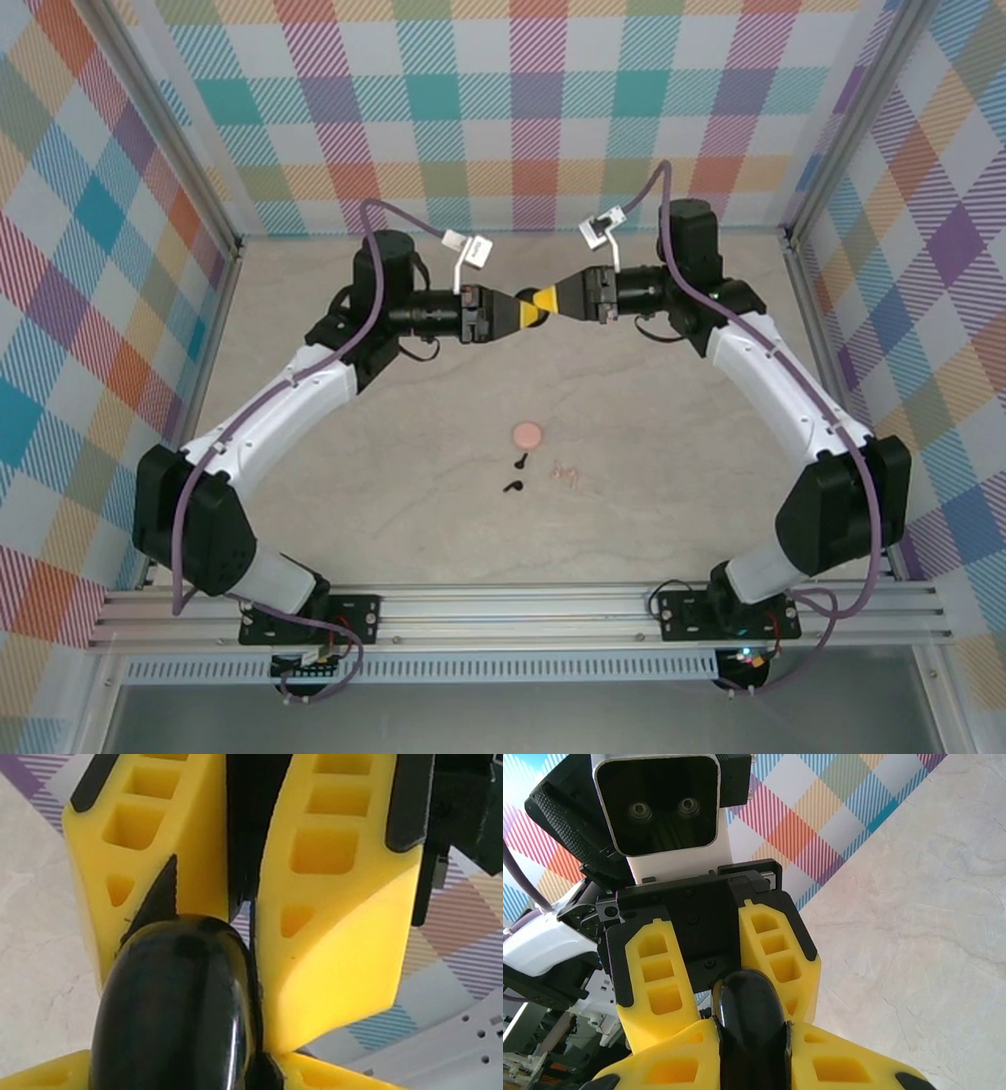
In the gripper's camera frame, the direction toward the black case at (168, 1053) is up.
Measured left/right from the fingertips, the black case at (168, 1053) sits 0.2 centimetres to the left.
